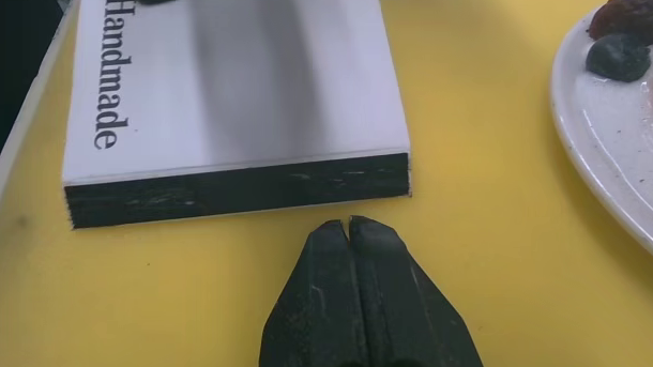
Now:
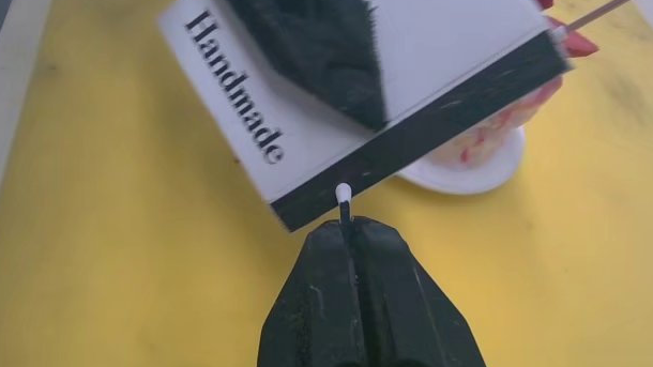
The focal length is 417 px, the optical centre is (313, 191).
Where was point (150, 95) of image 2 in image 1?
[190, 253]
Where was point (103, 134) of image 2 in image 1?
out of view
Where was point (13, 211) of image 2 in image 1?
out of view
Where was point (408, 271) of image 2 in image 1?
on the gripper
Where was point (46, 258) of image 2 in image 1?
out of view
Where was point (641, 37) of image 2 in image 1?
out of view
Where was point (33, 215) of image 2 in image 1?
out of view
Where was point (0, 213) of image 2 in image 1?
out of view
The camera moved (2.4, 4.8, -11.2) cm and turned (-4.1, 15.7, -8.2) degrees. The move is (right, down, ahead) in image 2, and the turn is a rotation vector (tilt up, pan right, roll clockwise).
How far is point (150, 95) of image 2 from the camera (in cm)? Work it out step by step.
Match in image 1: (190, 253)
Lens distortion: small
With the camera's turn undone = (190, 253) rotated by (4.1, -15.7, 8.2) degrees = (46, 200)
Parallax in y = 200 − 95 = 105 px
Pixels from centre = 200 − 191 = 9 px
Depth = (focal length × move down − pixels from centre × move ahead) / parallax = (417 × 4.8 − 9 × (-11.2)) / 105 = (2001.6 − (-100.8)) / 105 = 2102.4 / 105 = 20.0 cm
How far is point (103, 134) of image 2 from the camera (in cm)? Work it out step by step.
Match in image 1: out of view, so can't triangulate
Depth by eye ≈ 18.1 cm
